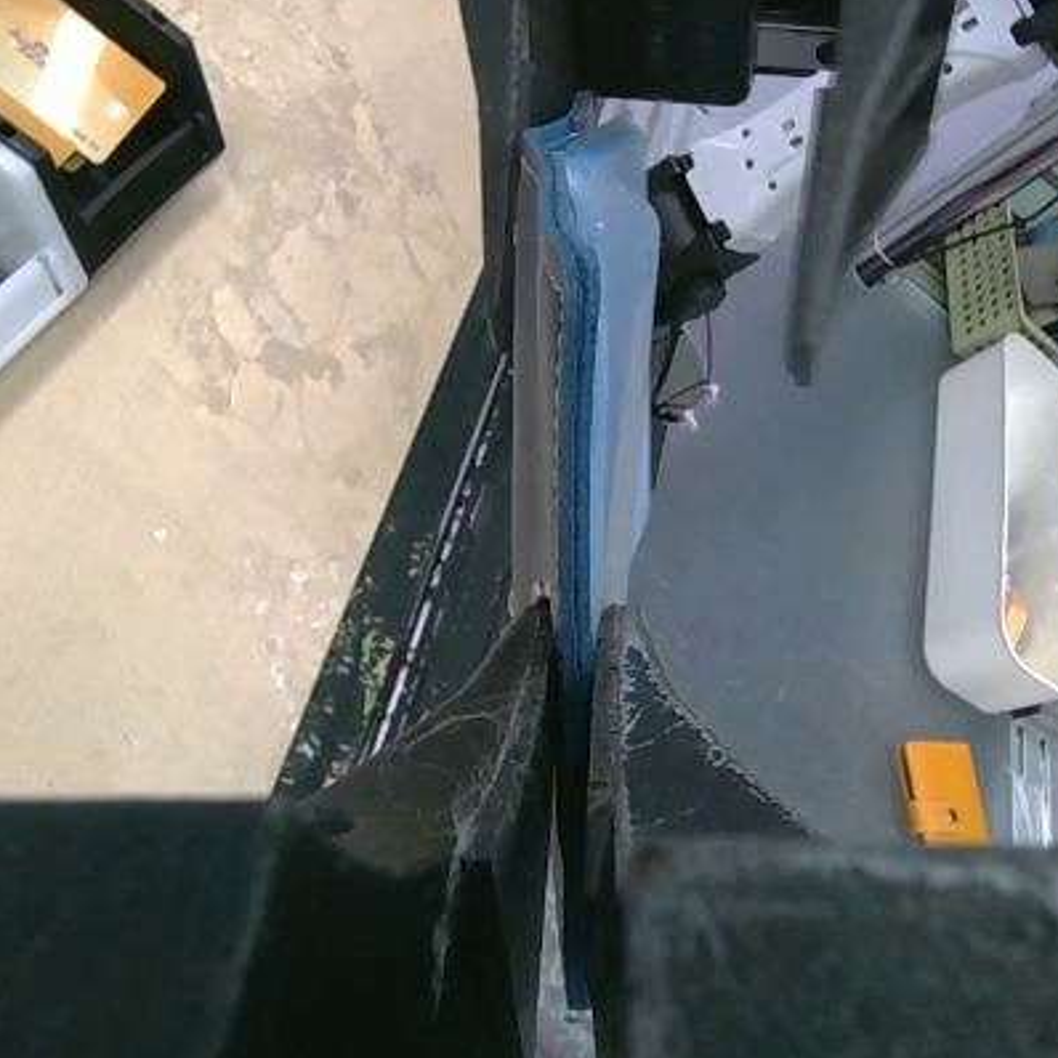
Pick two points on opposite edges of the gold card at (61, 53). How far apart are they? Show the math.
True span ~ 5.1 cm
Opposite edges: (23, 102), (86, 23)
Span in the image = sqrt((86 - 23)**2 + (102 - 23)**2) = 101 px
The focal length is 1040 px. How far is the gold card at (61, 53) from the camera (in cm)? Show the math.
Depth = focal length * true span / span in the image = 1040 * 5.1 / 101 = 52.5 cm
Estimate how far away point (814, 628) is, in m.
0.743
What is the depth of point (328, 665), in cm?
52.1
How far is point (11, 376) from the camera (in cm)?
47.8
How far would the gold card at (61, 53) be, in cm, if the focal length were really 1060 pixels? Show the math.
Depth = focal length * true span / span in the image = 1060 * 5.1 / 101 = 53.5 cm
